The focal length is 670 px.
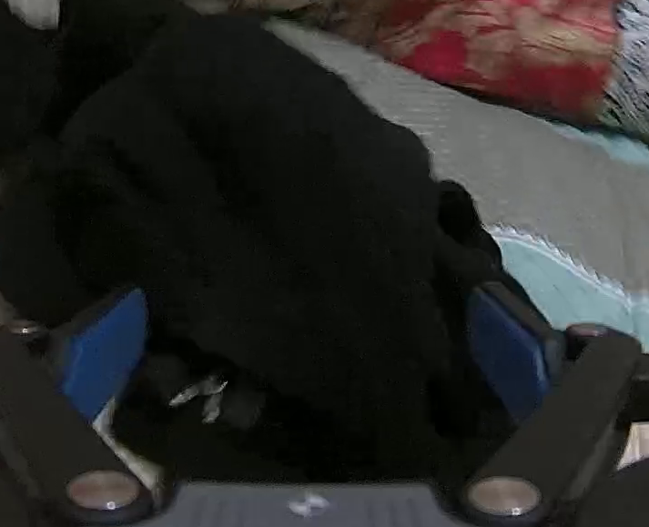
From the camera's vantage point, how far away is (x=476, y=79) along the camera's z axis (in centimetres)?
53.8

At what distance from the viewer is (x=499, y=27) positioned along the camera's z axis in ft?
1.713

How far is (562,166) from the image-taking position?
400 millimetres

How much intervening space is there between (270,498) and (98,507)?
0.052 ft

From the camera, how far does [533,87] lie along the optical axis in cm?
53.5

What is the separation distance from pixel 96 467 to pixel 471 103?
424 millimetres

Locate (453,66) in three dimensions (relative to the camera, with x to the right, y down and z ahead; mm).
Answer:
(108, -160, 536)

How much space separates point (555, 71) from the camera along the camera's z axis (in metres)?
0.527

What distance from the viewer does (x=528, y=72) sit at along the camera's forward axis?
1.740 feet

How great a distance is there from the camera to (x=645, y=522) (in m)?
0.054

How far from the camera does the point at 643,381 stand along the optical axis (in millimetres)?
84

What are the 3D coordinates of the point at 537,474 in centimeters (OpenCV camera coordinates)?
(2.1, 2.2, 6.5)

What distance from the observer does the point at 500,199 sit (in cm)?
33.7

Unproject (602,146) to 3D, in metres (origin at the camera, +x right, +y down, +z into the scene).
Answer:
(0.200, -0.078, 0.455)
